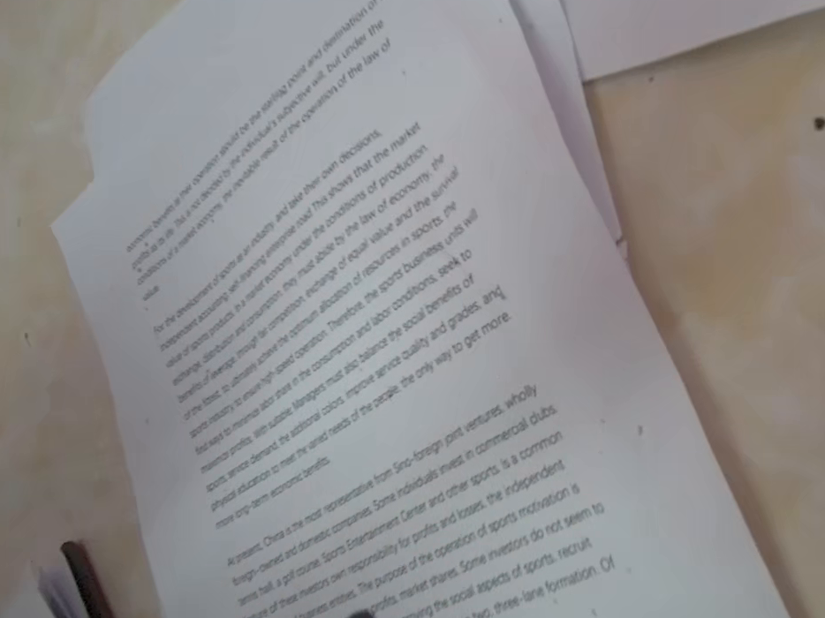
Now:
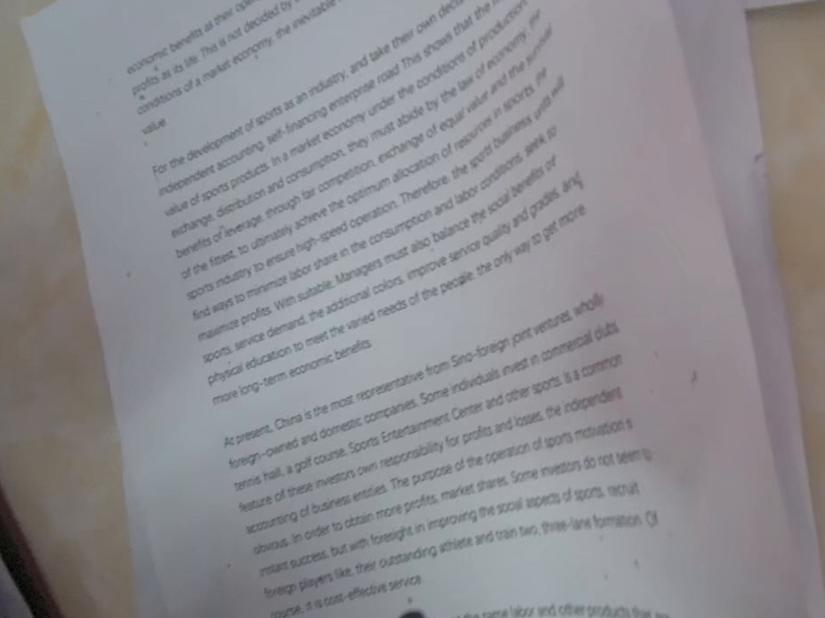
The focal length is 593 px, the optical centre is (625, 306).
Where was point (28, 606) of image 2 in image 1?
out of view
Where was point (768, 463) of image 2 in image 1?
[720, 526]
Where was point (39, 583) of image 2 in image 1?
out of view
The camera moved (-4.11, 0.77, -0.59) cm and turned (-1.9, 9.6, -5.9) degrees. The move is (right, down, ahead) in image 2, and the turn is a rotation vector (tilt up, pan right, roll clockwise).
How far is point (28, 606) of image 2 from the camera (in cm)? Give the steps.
In image 1: out of view, so can't triangulate
Estimated depth ≈ 19.9 cm
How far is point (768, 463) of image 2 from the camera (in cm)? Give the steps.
In image 1: (720, 526)
Lens distortion: small, but non-square pixels can throw off triangulation
Estimated depth ≈ 14.5 cm
